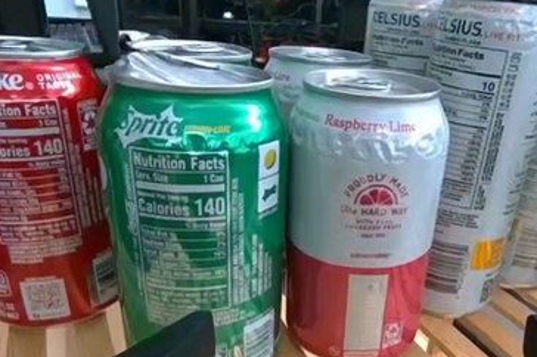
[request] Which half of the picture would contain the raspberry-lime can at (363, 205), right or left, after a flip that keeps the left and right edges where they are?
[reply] right
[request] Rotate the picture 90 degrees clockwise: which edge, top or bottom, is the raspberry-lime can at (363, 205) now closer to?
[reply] bottom
